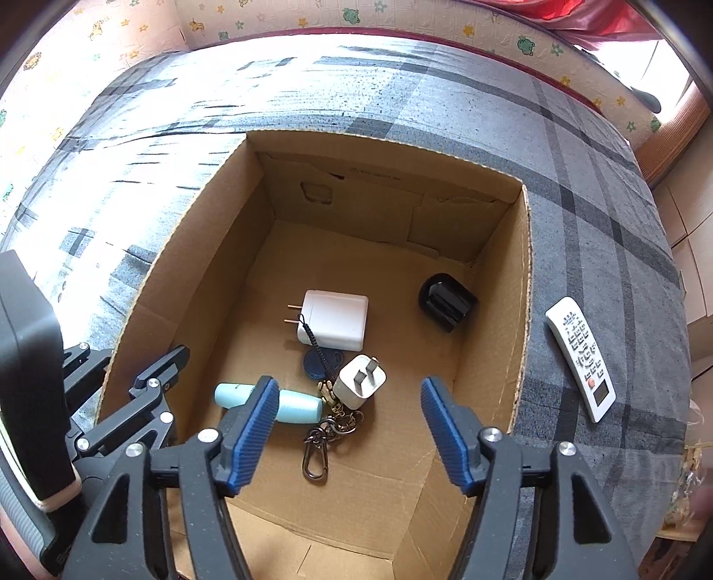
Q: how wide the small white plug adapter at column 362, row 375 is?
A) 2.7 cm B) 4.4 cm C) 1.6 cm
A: A
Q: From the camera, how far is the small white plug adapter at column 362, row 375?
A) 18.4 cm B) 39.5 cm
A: A
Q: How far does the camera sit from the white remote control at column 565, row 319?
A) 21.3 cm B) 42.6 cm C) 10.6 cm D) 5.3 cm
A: A
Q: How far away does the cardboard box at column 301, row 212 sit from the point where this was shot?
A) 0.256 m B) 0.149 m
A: A
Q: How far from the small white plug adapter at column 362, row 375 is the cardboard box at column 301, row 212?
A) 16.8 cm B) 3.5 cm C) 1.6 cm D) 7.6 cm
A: A
